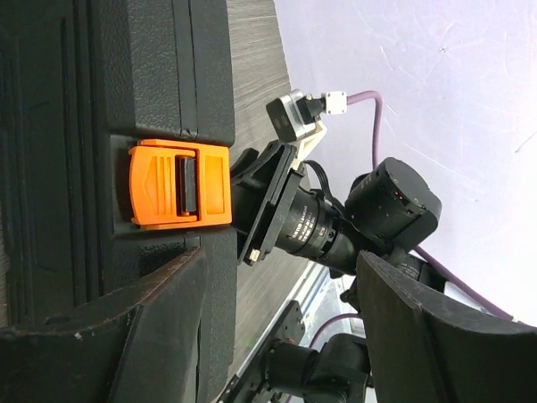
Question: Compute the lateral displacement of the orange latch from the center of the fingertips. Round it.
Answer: Left by 4 cm

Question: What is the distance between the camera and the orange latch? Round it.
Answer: 15 cm

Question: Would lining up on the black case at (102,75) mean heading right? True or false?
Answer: False

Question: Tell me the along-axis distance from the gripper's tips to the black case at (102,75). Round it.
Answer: 4 cm

